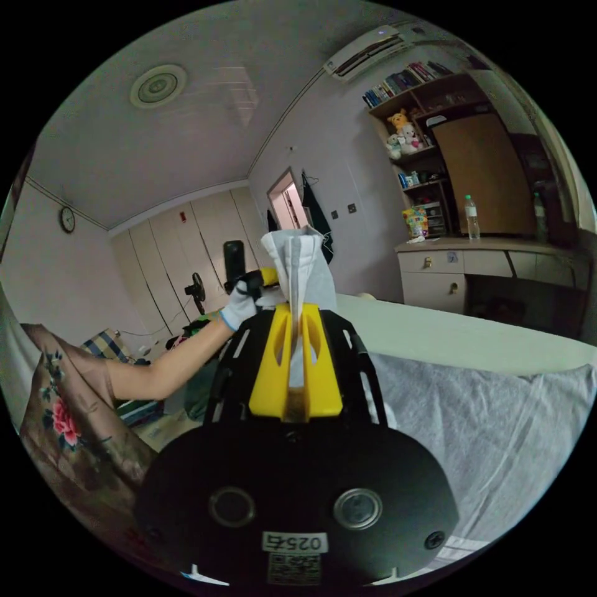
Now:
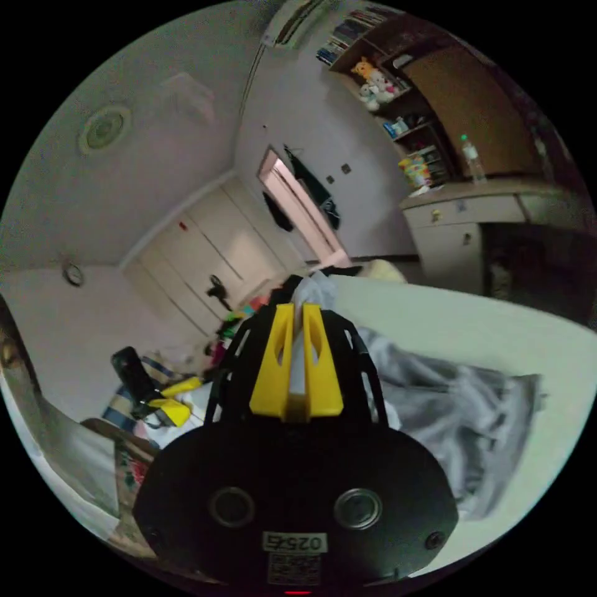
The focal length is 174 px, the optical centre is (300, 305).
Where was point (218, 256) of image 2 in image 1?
[206, 257]
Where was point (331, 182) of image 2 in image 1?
[335, 218]
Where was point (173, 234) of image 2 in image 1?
[171, 221]
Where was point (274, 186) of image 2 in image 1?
[280, 208]
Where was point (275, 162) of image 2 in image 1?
[289, 186]
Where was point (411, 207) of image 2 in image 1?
[406, 251]
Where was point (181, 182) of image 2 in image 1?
[197, 174]
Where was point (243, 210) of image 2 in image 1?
[244, 221]
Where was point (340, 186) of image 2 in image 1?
[342, 223]
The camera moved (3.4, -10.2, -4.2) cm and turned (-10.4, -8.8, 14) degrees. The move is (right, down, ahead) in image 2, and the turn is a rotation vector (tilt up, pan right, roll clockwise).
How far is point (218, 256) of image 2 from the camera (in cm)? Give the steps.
Same point in image 1: (206, 257)
Lens distortion: too large to triangulate
Estimated depth ≈ 316.7 cm
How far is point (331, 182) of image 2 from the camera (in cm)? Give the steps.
Same point in image 1: (335, 218)
Lens distortion: too large to triangulate
Estimated depth ≈ 175.5 cm
